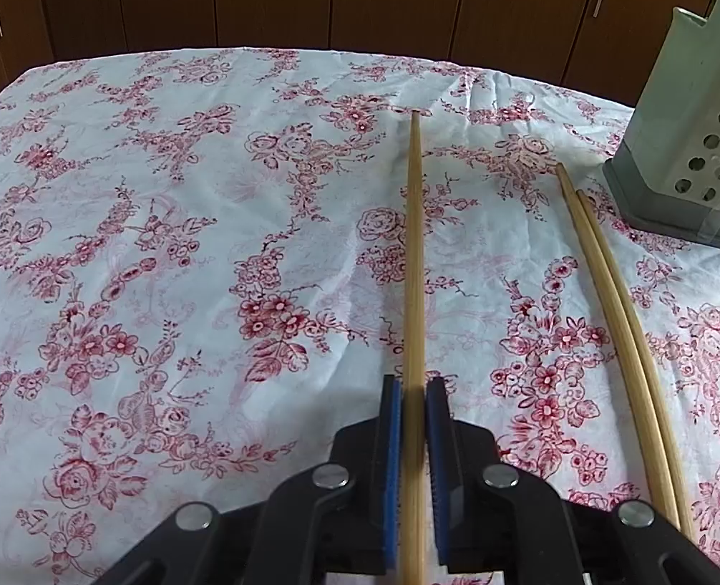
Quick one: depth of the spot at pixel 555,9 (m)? ~0.991m
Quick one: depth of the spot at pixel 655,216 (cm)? ~17.9cm
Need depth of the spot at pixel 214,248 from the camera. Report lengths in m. ~0.161m
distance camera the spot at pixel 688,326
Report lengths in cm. ~14.8cm
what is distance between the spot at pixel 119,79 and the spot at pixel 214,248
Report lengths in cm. ~20.1cm
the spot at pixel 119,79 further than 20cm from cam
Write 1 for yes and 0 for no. 1
